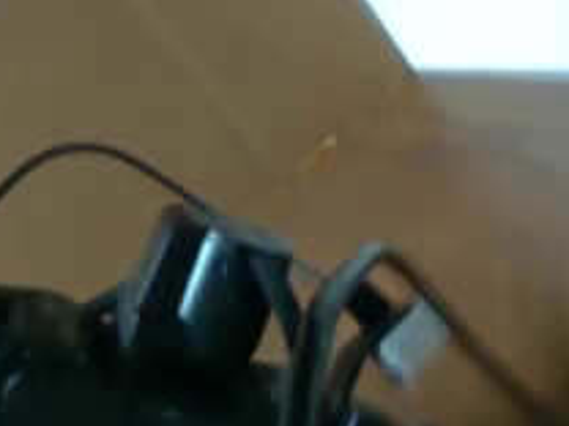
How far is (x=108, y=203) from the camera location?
40.91 inches

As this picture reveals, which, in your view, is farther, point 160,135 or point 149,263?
point 160,135

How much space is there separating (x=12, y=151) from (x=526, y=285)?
1.974ft

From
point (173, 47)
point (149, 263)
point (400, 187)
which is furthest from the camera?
point (173, 47)

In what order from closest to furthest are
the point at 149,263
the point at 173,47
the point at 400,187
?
the point at 149,263 → the point at 400,187 → the point at 173,47

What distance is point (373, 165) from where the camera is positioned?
39.23 inches

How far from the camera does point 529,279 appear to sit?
65.7 centimetres

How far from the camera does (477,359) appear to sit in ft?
2.052

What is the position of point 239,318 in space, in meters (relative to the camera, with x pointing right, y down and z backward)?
(-0.022, 0.051, -0.432)

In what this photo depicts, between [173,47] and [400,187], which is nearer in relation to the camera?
[400,187]

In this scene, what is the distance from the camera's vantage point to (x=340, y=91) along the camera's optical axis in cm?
111.0

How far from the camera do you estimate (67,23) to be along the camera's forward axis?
0.983m

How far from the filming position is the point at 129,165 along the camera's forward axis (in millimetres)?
1038

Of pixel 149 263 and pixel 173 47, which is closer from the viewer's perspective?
pixel 149 263

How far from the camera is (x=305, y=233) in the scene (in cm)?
96.3

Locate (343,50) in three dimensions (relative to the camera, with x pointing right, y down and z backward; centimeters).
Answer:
(7.2, -20.0, -109.9)

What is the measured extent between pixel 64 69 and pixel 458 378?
0.591 m

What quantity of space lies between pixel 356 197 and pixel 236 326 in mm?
534

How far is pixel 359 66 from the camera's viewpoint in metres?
1.110

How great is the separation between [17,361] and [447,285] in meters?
0.409

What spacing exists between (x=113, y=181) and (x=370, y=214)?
319 mm

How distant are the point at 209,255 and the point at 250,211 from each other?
0.676 meters

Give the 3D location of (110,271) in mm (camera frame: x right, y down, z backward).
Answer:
(-208, 70, -1057)
